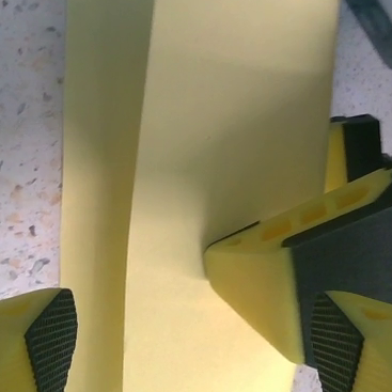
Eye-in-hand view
the sheet near [209, 113] L-R distance from jaws:
0.2 inches right
fingers to the sheet near [209, 113] forward along the gripper's pointing direction:
2.1 inches
Up/down to aim the fingers at the sheet near [209, 113] (camera frame):
up
